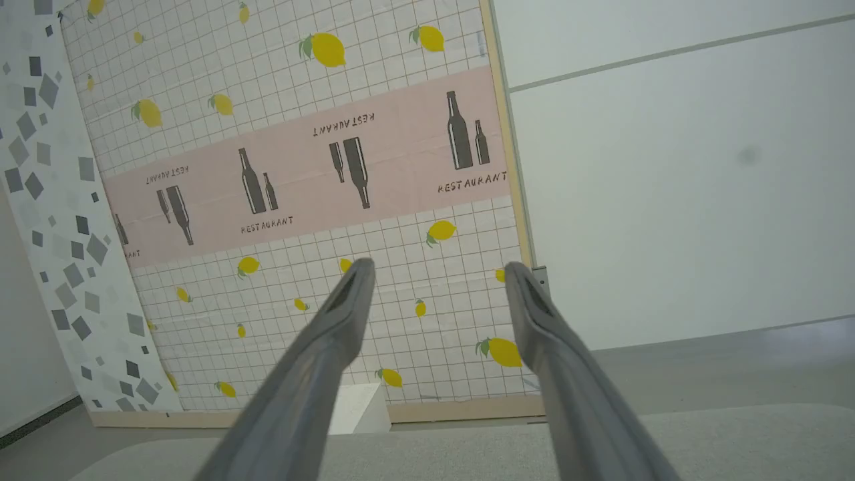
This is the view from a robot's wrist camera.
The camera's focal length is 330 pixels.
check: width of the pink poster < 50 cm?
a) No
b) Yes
b)

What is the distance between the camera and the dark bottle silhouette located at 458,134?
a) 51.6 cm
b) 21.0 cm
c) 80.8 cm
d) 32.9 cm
c)

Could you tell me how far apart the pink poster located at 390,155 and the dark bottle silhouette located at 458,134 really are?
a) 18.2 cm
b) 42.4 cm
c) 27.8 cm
a)

